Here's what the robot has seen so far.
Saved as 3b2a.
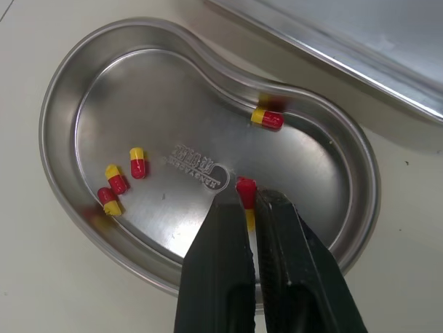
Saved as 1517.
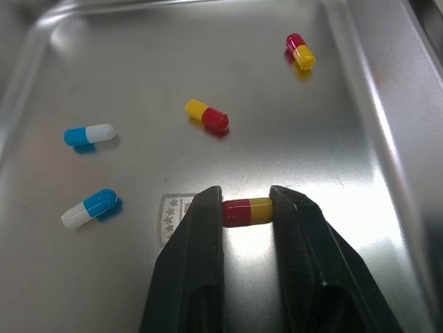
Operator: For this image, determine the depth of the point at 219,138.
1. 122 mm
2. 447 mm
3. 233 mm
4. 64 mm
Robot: 1. 122 mm
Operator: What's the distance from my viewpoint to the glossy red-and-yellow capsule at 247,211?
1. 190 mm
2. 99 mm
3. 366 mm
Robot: 2. 99 mm
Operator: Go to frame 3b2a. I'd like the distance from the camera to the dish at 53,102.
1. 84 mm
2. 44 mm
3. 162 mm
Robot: 3. 162 mm
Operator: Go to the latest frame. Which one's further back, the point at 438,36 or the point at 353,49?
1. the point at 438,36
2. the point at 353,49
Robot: 2. the point at 353,49
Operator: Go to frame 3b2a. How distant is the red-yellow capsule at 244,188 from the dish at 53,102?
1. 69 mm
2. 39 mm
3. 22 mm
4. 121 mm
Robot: 4. 121 mm
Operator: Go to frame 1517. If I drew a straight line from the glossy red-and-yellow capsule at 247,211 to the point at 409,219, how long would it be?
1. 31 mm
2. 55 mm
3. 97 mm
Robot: 2. 55 mm
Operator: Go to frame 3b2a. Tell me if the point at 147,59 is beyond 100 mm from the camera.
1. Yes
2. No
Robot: 1. Yes
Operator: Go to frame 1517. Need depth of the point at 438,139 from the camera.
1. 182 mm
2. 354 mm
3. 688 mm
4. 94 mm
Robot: 4. 94 mm
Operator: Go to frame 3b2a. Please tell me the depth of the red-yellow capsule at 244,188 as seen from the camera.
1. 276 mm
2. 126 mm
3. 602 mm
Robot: 2. 126 mm
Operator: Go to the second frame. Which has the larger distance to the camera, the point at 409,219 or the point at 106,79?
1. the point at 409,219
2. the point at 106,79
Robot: 2. the point at 106,79
